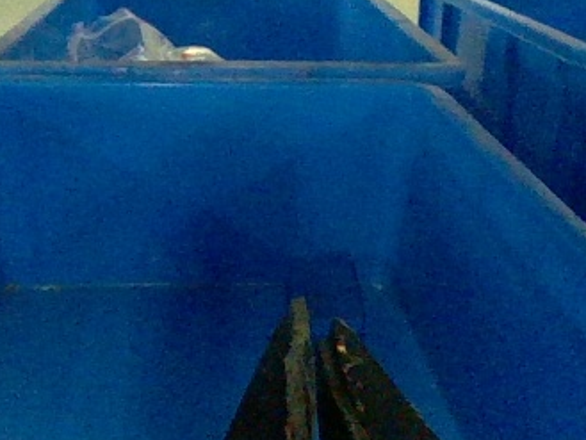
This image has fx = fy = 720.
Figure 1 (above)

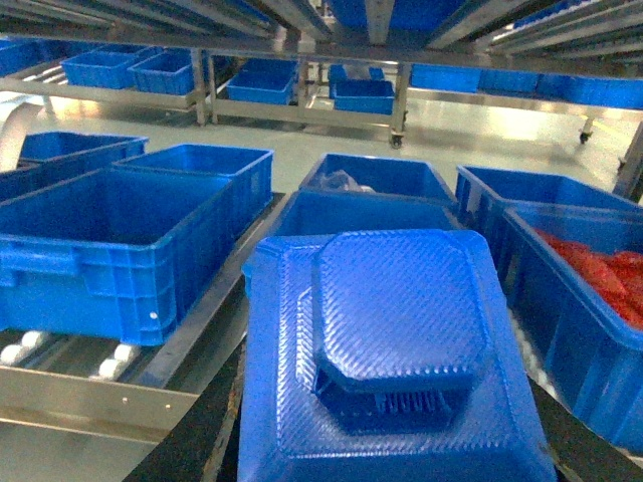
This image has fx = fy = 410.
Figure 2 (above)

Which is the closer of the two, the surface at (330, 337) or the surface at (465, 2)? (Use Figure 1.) surface at (330, 337)
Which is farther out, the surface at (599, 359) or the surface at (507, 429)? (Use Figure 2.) surface at (599, 359)
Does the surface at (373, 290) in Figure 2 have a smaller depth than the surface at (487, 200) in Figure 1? yes
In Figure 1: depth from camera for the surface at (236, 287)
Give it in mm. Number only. 524
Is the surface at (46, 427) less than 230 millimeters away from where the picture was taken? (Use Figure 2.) no
